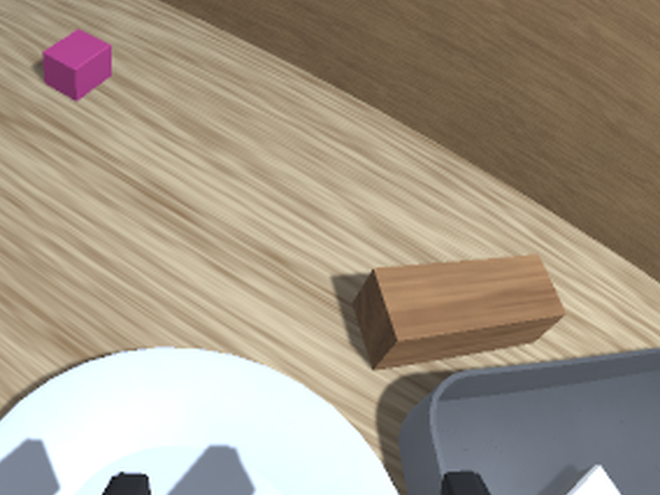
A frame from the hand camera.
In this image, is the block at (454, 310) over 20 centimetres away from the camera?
Yes.
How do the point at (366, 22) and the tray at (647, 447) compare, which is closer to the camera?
Pretty sure it's the tray at (647, 447).
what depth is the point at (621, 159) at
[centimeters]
I'd estimate 68.7 centimetres.
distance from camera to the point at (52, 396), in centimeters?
Maybe 23.4 centimetres.
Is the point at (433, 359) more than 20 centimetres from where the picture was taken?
Yes.
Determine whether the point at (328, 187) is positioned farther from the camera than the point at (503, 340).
Yes.
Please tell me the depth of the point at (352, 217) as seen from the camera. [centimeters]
Its depth is about 36.4 centimetres.
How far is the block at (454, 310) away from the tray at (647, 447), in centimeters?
About 16.6 centimetres apart.
